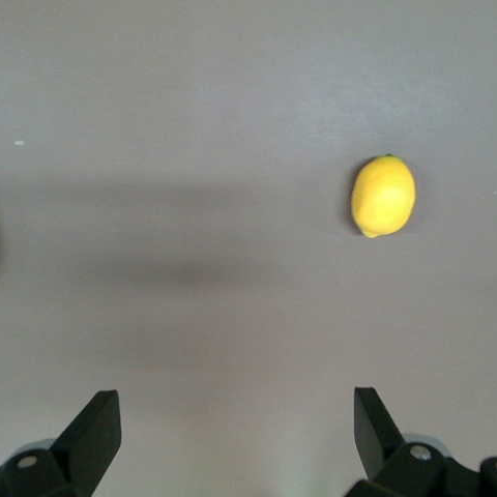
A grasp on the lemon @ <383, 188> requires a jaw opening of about 0.064 meters.
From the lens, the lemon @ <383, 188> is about 0.414 meters away.
